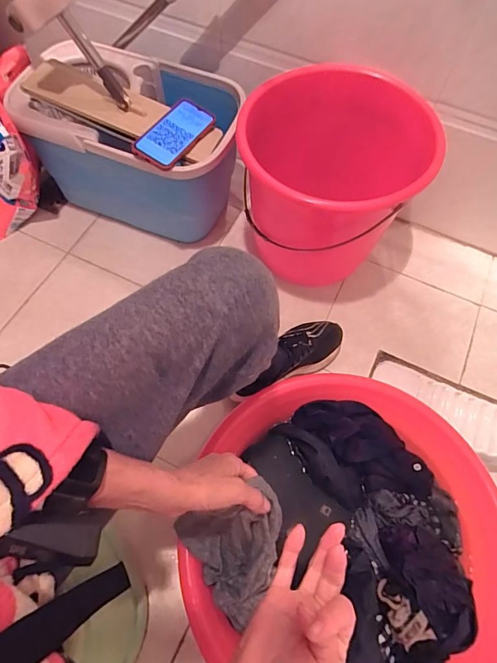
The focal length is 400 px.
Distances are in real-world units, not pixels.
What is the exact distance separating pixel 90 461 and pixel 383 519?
1.637 ft

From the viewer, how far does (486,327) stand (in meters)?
0.91

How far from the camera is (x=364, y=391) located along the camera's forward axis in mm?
682

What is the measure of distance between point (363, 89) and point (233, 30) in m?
0.31

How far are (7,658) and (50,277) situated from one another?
2.623ft

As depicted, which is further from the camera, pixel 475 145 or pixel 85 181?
pixel 85 181

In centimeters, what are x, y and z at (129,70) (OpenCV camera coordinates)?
(-25.5, -56.0, 85.6)

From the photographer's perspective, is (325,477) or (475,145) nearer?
(325,477)

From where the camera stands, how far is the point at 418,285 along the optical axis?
95.5 centimetres

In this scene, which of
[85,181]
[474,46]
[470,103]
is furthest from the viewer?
[85,181]

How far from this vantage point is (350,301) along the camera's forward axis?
0.92 metres

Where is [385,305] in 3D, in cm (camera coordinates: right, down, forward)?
(31.6, -6.1, 92.3)

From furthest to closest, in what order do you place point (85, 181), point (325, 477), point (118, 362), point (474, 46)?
point (85, 181), point (474, 46), point (325, 477), point (118, 362)

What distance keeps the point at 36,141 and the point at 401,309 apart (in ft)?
2.84

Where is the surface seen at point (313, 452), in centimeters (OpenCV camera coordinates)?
(10.3, 19.3, 63.7)

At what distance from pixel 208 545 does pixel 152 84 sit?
911 mm

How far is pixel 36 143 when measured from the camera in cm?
83.1

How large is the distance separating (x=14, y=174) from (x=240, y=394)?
2.179 ft

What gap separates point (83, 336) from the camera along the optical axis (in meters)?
0.35

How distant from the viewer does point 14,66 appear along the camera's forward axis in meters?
0.81

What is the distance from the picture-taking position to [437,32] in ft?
2.25

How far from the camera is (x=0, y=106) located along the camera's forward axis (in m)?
0.77
